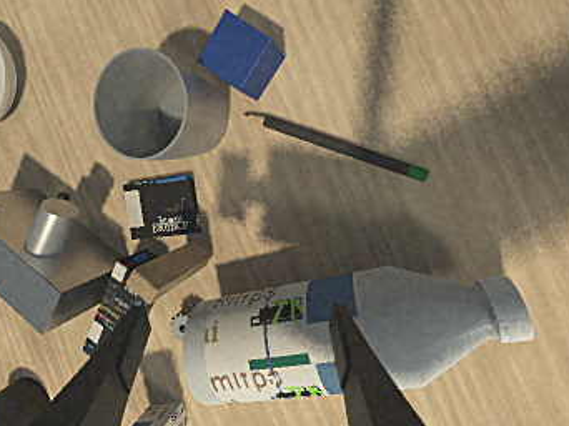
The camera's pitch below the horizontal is 73°.
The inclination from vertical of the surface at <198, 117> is 1°.
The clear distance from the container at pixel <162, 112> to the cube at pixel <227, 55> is 6mm.
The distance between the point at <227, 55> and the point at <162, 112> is 73mm.
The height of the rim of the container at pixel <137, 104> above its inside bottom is 54mm.
